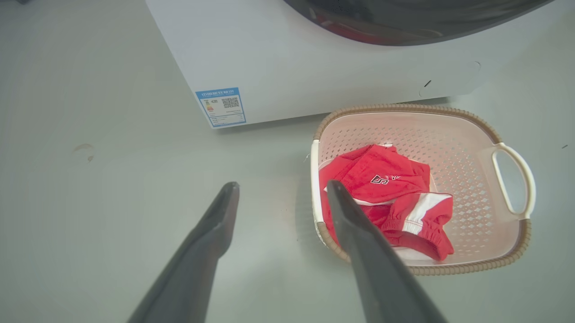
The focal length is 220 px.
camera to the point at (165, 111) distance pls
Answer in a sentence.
The distance from the camera to the point at (165, 111) is 50.4 cm.
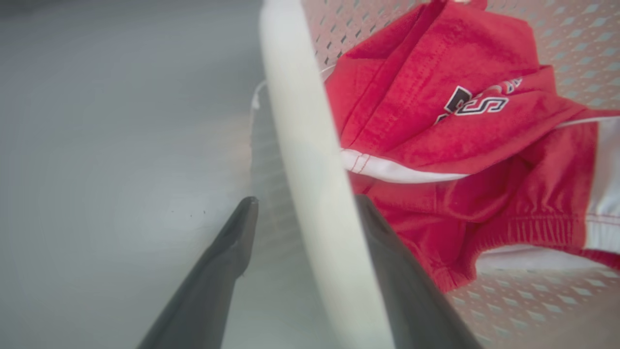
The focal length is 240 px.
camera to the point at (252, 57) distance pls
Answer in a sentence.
The distance from the camera to the point at (252, 57) is 20.2 cm.
